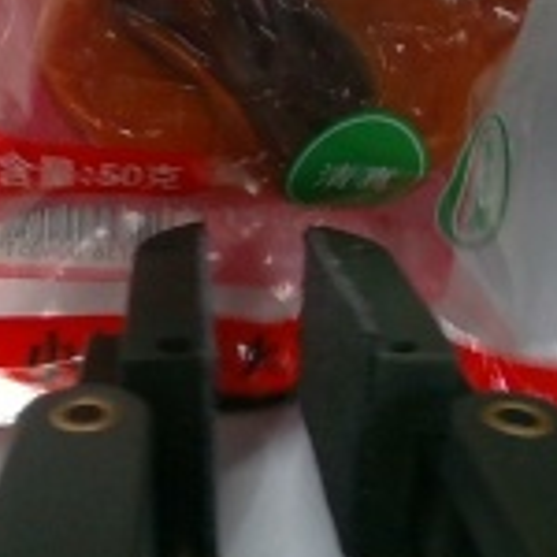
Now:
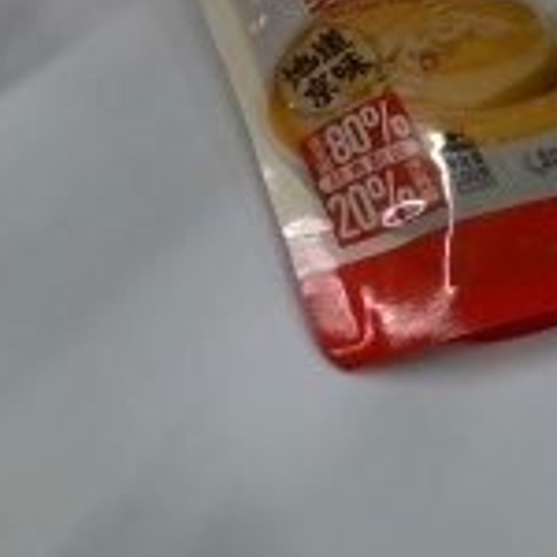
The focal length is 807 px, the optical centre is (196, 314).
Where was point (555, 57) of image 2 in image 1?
out of view
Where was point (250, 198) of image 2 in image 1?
out of view
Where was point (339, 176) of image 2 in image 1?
out of view
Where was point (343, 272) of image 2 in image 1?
out of view
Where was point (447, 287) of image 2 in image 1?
out of view
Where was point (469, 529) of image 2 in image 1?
out of view
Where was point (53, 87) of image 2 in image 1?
out of view
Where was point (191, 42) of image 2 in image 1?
out of view
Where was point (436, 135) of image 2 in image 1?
out of view
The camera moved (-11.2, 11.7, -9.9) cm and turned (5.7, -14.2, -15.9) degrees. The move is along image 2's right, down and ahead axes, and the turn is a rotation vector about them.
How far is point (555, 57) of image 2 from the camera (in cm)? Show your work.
Match in image 1: out of view, so can't triangulate
Depth ≈ 17.5 cm
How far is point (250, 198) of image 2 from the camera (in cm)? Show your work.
Match in image 1: out of view, so can't triangulate
Depth ≈ 17.6 cm
